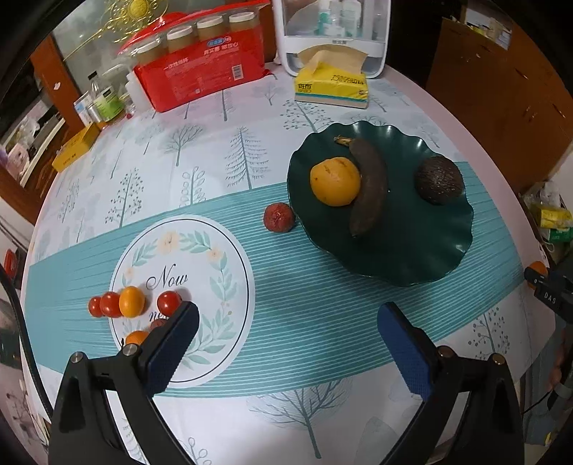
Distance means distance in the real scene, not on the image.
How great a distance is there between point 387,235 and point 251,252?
14.8 cm

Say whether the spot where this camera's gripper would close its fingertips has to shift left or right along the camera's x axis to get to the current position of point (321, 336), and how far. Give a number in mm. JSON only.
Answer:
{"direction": "right", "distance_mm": 33}

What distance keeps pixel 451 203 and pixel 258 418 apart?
32.5 centimetres

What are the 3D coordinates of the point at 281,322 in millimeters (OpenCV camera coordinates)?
(-3, 75, 197)

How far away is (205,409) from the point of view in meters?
0.161

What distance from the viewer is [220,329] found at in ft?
0.645

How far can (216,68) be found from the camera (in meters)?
0.350

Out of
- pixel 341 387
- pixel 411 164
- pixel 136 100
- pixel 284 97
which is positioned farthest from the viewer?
pixel 136 100

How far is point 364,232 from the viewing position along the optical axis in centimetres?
20.1

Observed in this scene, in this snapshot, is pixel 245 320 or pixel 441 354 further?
pixel 245 320

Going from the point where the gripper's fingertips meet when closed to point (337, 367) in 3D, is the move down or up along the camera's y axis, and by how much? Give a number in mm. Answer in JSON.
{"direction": "down", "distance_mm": 79}

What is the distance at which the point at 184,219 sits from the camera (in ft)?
0.837

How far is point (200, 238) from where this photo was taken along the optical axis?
24.2 cm

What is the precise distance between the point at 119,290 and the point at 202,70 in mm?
450

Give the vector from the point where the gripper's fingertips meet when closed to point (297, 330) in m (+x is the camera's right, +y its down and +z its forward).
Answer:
(0.012, 0.047, 0.062)

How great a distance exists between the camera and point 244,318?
0.201m

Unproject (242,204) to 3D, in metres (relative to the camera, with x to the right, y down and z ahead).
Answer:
(-0.051, -0.045, 0.258)

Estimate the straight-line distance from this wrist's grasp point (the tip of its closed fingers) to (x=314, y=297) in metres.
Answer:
0.082

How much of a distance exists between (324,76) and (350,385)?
446 mm

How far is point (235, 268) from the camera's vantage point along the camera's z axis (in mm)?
224

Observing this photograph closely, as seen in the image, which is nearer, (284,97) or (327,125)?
(327,125)

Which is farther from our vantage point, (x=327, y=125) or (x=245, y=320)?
(x=327, y=125)

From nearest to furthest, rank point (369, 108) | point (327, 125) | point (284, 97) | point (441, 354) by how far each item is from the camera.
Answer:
1. point (441, 354)
2. point (327, 125)
3. point (369, 108)
4. point (284, 97)

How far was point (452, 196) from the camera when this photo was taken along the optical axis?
201mm

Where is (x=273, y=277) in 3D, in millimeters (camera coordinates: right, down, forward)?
(-11, 35, 217)

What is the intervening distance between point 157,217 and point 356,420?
0.334m

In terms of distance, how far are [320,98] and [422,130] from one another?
0.650 ft
